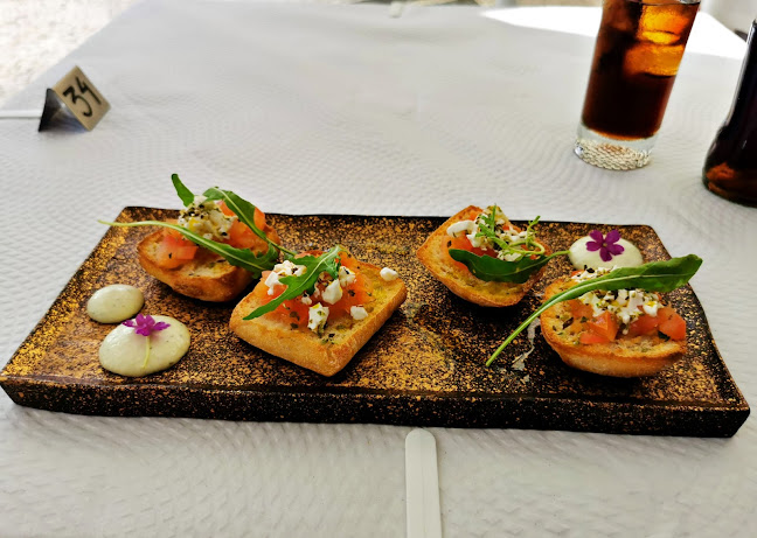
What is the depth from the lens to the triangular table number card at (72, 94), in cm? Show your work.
Edge pixels: (51, 124), (96, 86)
Real span across the view ≈ 5.1 cm
Span in pixels = √((96 − 51)² + (124 − 86)²) = 59 px
Focal length ≈ 590 px
Distance = focal length × real span / span in pixels = 590 × 5.1 / 59 = 51.0 cm
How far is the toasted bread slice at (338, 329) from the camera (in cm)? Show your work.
Edge pixels: (230, 328), (406, 290)
Real span across the view ≈ 8.2 cm
Span in pixels = √((406 − 230)² + (328 − 290)²) = 180 px
Distance = focal length × real span / span in pixels = 590 × 8.2 / 180 = 26.9 cm
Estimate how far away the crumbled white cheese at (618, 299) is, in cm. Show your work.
Edge pixels: (575, 274), (655, 317)
Real span across the view ≈ 4.1 cm
Span in pixels = √((655 − 575)² + (317 − 274)²) = 91 px
Distance = focal length × real span / span in pixels = 590 × 4.1 / 91 = 26.6 cm
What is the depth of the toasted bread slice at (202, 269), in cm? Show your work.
Edge pixels: (140, 242), (238, 296)
Real span across the view ≈ 5.8 cm
Span in pixels = √((238 − 140)² + (296 − 242)²) = 112 px
Distance = focal length × real span / span in pixels = 590 × 5.8 / 112 = 30.6 cm
